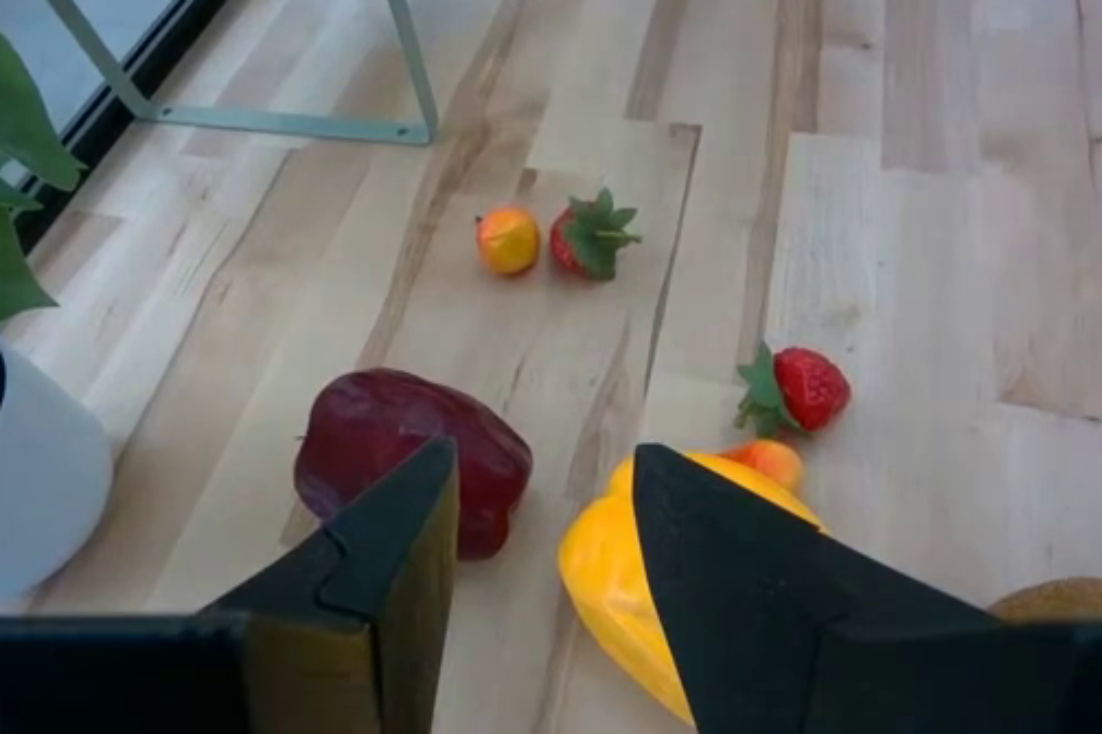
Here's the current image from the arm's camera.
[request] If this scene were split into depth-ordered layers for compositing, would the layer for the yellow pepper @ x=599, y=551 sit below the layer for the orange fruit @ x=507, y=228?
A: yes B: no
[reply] B
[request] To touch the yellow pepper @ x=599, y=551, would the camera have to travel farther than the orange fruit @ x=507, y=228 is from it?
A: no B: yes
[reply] A
